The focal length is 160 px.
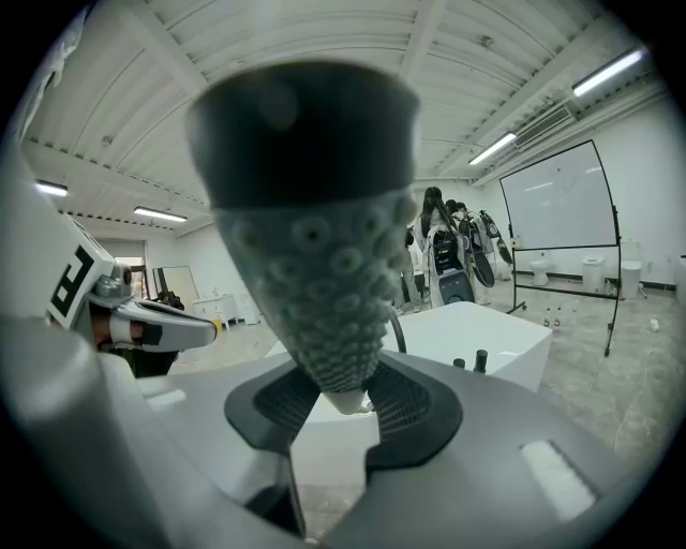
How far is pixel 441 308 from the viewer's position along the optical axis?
3.657ft

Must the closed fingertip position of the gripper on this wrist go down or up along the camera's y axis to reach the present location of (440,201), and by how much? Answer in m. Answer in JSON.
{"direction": "up", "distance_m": 0.696}

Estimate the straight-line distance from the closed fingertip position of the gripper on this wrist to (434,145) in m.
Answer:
3.616

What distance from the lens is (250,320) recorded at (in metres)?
3.351

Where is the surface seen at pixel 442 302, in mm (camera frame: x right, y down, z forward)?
(829, 274, 1277)

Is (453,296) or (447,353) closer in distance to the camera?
(447,353)

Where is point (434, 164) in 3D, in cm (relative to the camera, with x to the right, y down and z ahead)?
(199.2, -241.6, 301.9)

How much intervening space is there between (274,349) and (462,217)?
213.5 centimetres

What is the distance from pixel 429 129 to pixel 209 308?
18.585ft

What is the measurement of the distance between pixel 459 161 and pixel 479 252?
248.5cm

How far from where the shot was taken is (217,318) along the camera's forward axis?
3177 mm

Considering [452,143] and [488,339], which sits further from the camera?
[452,143]

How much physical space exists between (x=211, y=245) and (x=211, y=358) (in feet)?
9.482

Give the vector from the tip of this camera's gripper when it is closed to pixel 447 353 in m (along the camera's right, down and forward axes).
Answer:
(0.474, 0.326, 0.527)

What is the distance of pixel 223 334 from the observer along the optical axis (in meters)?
2.851

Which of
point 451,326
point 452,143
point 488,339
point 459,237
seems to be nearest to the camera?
point 488,339

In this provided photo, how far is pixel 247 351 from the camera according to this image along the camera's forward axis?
2085mm

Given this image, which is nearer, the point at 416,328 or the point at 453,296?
the point at 416,328

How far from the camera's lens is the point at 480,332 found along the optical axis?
68.1 cm

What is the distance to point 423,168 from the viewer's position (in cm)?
322.6

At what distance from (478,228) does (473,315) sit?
3.937 feet

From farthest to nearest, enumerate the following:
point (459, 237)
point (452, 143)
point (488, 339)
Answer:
point (452, 143), point (459, 237), point (488, 339)

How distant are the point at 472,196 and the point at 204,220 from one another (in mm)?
7034

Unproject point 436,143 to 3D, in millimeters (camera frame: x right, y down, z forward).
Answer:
(1622, -2306, 2243)

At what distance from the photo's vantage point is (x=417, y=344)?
2.607 feet

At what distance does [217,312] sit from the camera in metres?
3.169
